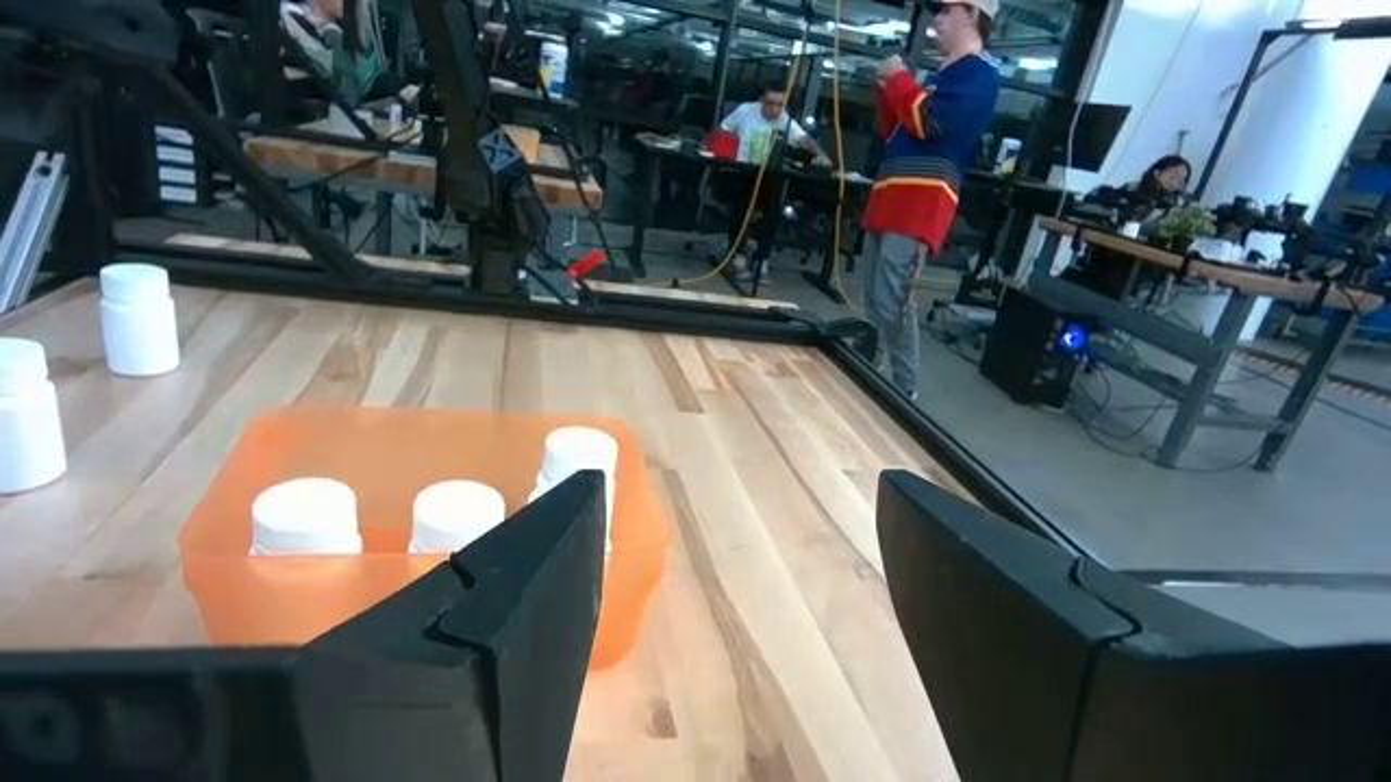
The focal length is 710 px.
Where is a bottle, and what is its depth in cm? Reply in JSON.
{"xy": [138, 303], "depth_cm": 47.1}
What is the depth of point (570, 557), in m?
0.08
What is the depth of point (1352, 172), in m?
3.34
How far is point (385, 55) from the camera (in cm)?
181.7
